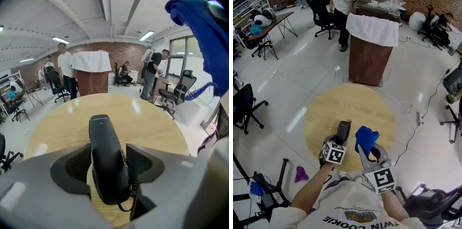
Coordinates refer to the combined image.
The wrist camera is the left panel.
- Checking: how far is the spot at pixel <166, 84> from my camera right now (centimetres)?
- About 141 centimetres
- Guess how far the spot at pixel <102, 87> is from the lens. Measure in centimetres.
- About 84 centimetres
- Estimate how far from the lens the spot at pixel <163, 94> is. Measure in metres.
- About 1.24 metres
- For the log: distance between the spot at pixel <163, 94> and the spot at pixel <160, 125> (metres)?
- About 1.39 metres
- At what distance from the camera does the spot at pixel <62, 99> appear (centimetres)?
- About 185 centimetres
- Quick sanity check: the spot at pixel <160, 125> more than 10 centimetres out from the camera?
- Yep
